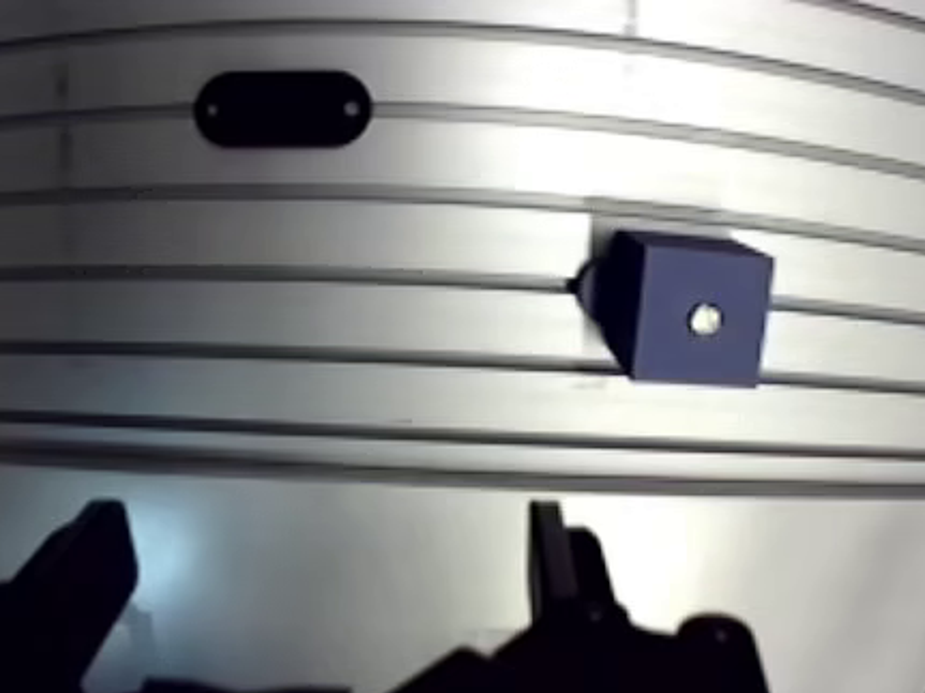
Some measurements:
The span of the dark blue block from edge to edge is 7.8 centimeters.
In camera coordinates, the small screw at pixel (709, 318) has a depth of 42.7 centimeters.
